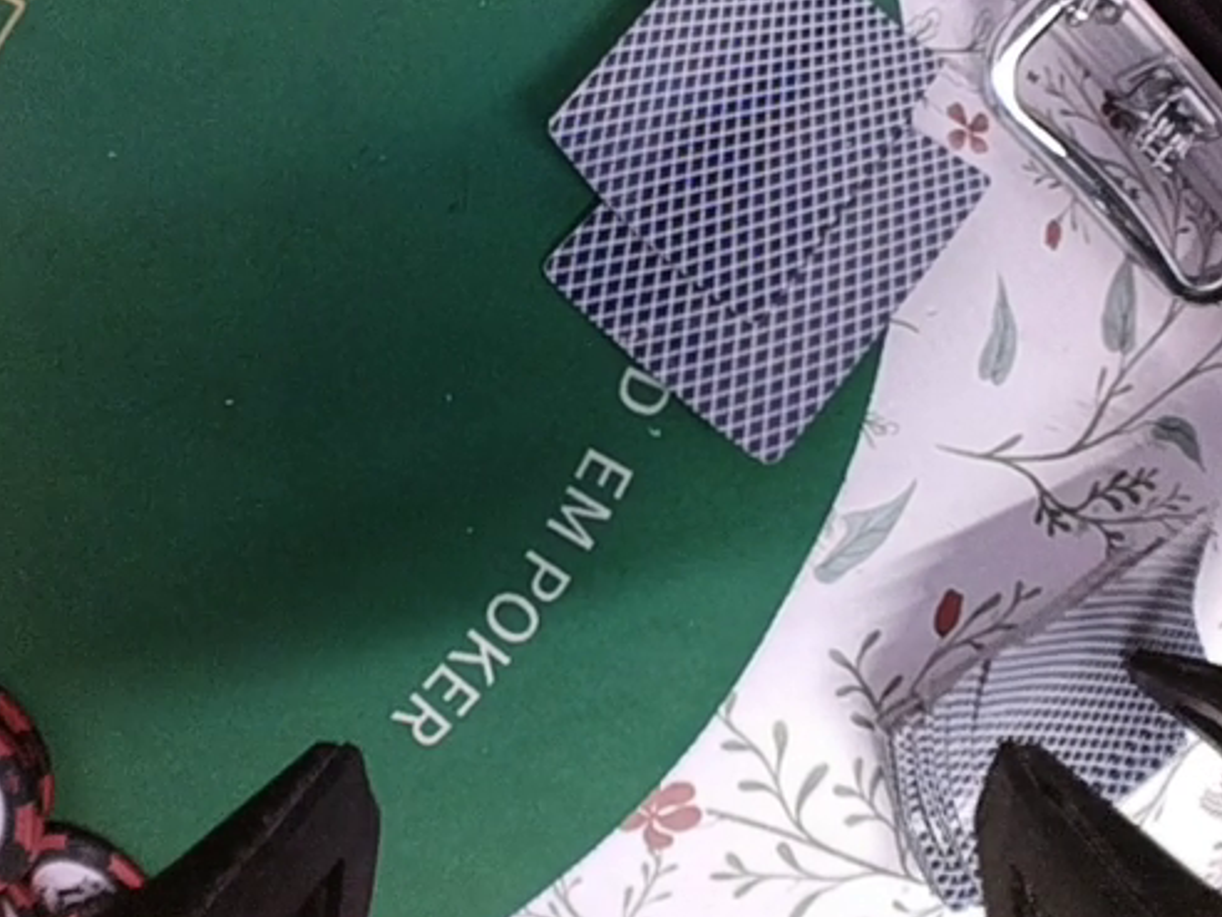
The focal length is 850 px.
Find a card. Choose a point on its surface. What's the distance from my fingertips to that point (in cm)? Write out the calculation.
Where the fingertips would meet: pixel (676, 794), depth ≈ 9.4 cm
Card: pixel (738, 118), depth ≈ 17.7 cm
Ahead = object depth - fingertip depth = 17.7 - 9.4 = 8.3 cm
Right of the fingertips ≈ 1.4 cm
Down from the fingertips ≈ -10.5 cm
Total distance = √(ahead² + right² + down²) = √(8.3² + 1.4² + (-10.5)²) = 13.5 cm
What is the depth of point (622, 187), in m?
0.17
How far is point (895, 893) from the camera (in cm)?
18.3
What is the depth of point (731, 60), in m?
0.18
